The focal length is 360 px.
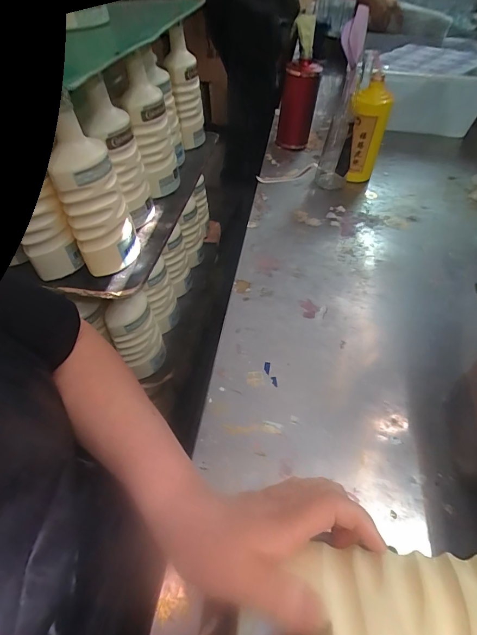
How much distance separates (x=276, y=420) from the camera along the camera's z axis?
0.42 meters

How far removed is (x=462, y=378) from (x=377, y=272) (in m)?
0.24

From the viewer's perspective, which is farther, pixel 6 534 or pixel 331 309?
pixel 331 309

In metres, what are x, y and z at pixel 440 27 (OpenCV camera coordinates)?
(0.413, -0.594, 0.729)

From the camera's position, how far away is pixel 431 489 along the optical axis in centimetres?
38.0

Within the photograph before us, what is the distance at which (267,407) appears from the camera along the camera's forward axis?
0.43m

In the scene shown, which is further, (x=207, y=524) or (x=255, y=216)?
(x=255, y=216)

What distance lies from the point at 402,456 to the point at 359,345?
0.15 meters

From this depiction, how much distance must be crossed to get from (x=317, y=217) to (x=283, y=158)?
0.23 meters

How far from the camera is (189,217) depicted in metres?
0.85

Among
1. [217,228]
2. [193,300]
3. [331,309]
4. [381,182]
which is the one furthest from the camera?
[217,228]

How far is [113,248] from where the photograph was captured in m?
0.53

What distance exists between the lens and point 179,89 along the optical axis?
0.69 m

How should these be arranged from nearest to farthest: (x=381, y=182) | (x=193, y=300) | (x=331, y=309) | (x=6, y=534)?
(x=6, y=534) → (x=331, y=309) → (x=381, y=182) → (x=193, y=300)

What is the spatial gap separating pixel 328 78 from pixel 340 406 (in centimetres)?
122.2

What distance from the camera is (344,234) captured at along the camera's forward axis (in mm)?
679

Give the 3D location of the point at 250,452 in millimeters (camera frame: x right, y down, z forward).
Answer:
(13, 152, 399)

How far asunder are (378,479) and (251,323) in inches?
9.85

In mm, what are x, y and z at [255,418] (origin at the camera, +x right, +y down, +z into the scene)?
(20, 121, 424)

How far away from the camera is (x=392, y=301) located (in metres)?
0.56

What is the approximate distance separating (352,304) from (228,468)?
0.32m

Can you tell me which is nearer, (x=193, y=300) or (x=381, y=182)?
(x=381, y=182)

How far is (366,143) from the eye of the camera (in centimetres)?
70.8
